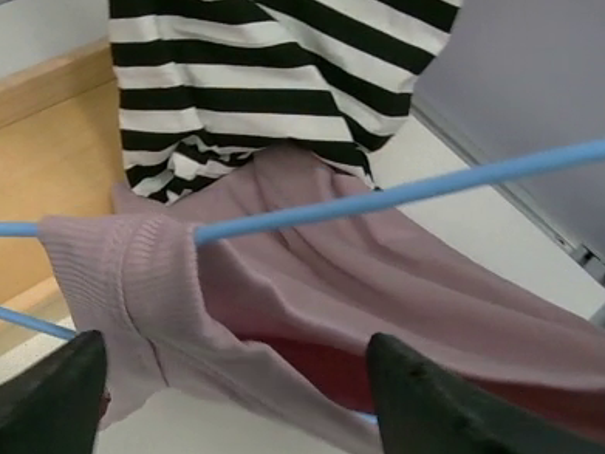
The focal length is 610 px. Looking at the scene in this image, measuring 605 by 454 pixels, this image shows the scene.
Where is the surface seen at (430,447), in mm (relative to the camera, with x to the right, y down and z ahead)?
(23, 40, 108)

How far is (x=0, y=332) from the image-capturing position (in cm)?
45.7

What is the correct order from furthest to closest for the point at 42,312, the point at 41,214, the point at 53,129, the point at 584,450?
the point at 53,129, the point at 41,214, the point at 42,312, the point at 584,450

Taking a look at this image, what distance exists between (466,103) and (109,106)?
0.43 meters

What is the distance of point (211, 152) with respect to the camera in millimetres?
554

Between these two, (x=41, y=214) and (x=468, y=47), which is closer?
(x=41, y=214)

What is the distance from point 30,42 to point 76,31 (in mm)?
56

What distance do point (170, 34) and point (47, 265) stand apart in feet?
0.76

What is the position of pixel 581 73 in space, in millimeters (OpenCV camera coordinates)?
(288, -158, 666)

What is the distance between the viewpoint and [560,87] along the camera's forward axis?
2.260 feet

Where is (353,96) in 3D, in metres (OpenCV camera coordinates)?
(0.040, -0.104, 0.504)

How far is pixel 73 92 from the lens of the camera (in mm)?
644

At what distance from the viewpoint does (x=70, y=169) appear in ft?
1.96

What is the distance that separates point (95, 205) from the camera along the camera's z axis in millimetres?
580

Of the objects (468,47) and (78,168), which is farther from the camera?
(468,47)

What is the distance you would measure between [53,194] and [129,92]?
0.439ft

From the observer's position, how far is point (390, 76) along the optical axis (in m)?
0.49

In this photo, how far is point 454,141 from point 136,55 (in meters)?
0.41

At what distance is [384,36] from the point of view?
0.48 m

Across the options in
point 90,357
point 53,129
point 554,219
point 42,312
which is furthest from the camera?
point 554,219

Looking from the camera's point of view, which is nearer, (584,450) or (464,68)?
(584,450)

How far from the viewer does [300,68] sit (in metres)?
0.49
